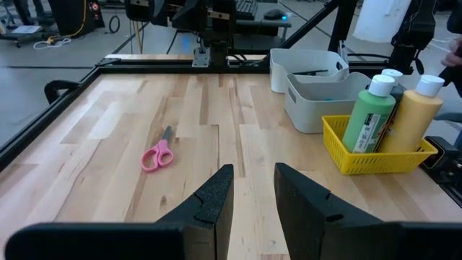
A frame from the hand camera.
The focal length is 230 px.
Horizontal alignment with the green bottle @ <368, 115> requires moving which way, left or right? Answer: right
How far back from the lens is the yellow bottle @ <410, 118> (mm)? Just the number. Answer: 344
can u tell if the yellow bottle @ <410, 118> is left or right of gripper Answer: right
With 560 millimetres more along my pointing direction, would I still be short of the green bottle @ <368, 115>? Reply YES or NO. Answer: NO
